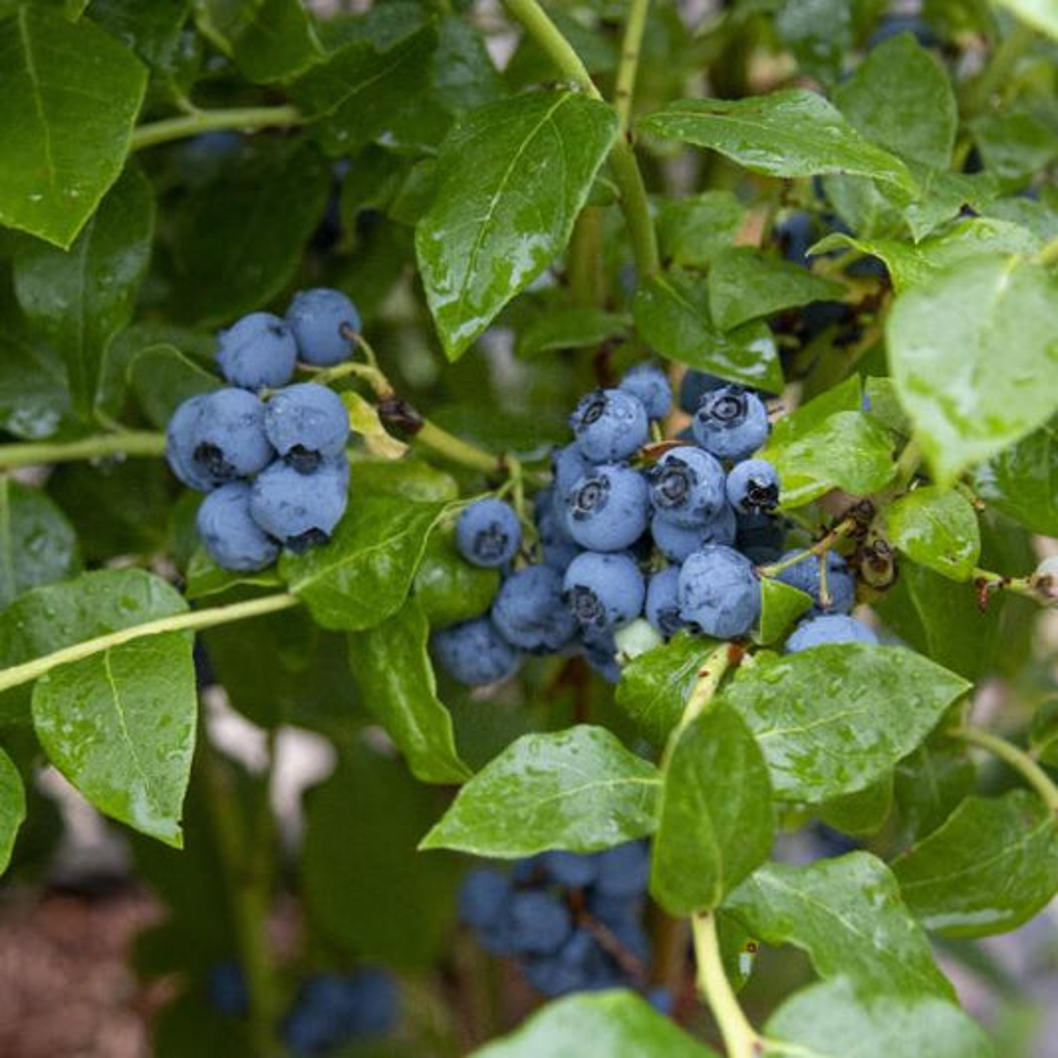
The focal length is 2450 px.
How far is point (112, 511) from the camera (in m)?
0.498
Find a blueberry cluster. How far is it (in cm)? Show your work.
Position in the image: (268, 435)
Endpoints: (237, 570), (304, 290)
Size in pixels = √((304 - 237)² + (570 - 290)²) = 288 px
Physical size ≈ 4.8 cm
Distance from the camera = focal length × physical size / size in pixels = 2450 × 4.8 / 288 = 40.8 cm
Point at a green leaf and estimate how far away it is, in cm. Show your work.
Position in the image: (779, 135)
Endpoints: (640, 122), (906, 167)
Size in pixels = √((906 - 640)² + (167 - 122)²) = 270 px
Physical size ≈ 4.2 cm
Distance from the camera = focal length × physical size / size in pixels = 2450 × 4.2 / 270 = 38.1 cm
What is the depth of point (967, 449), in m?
0.308
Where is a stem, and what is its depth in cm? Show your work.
Position in the image: (213, 124)
Endpoints: (133, 135), (300, 114)
Size in pixels = √((300 - 133)² + (135 - 114)²) = 168 px
Physical size ≈ 3.1 cm
Distance from the camera = focal length × physical size / size in pixels = 2450 × 3.1 / 168 = 45.2 cm
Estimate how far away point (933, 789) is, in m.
0.455
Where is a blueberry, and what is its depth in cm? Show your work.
Position in the image: (300, 503)
Endpoints: (255, 519), (348, 485)
Size in pixels = √((348 - 255)² + (519 - 485)²) = 99 px
Physical size ≈ 1.7 cm
Distance from the camera = focal length × physical size / size in pixels = 2450 × 1.7 / 99 = 42.1 cm
